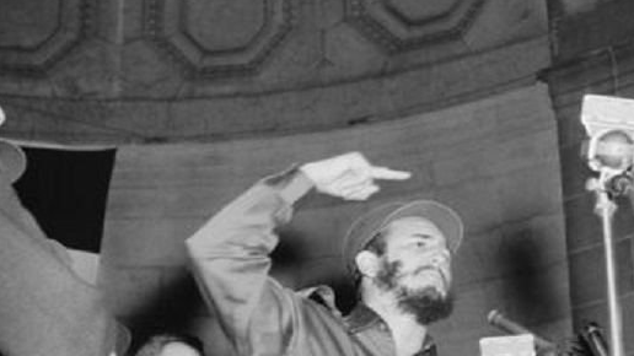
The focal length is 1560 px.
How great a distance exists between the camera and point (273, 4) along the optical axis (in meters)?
9.54

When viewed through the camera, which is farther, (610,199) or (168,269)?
(168,269)

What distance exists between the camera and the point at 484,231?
839 centimetres

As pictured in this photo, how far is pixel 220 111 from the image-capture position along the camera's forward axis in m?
9.27

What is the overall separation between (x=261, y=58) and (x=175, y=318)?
174cm

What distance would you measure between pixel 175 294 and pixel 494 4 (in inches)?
97.5

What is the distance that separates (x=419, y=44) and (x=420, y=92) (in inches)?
14.2

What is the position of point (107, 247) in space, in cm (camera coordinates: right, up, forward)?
(-118, -39, 886)

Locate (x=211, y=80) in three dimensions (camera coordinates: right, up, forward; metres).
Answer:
(-0.63, 0.59, 9.42)

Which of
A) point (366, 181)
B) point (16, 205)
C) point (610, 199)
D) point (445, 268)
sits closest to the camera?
point (16, 205)

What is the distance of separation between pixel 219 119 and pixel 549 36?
2062 millimetres

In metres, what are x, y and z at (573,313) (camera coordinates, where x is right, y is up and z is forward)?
(1.26, -0.67, 7.65)

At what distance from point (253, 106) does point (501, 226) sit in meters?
1.79

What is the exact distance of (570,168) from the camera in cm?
791

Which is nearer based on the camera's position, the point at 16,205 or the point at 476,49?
the point at 16,205

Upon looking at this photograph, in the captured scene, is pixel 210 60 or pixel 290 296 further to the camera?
pixel 210 60

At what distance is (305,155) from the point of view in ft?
29.3

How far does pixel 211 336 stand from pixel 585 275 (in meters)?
2.14

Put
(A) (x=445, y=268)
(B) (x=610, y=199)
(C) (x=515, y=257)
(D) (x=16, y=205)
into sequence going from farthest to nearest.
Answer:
(C) (x=515, y=257), (A) (x=445, y=268), (B) (x=610, y=199), (D) (x=16, y=205)

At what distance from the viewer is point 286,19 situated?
9512mm

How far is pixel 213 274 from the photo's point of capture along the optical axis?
4.95 m

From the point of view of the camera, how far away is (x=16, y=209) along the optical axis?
9.28 feet

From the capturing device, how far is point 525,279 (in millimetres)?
8110
